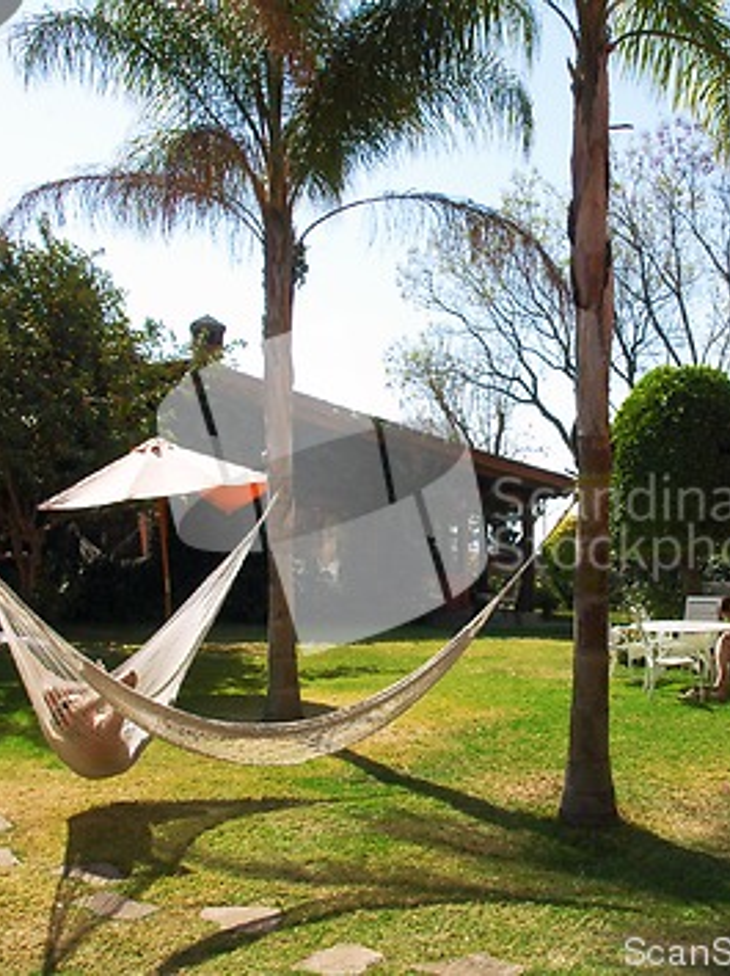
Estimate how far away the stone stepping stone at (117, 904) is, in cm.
406.6
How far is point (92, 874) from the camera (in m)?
4.424
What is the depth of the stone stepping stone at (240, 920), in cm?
397.9
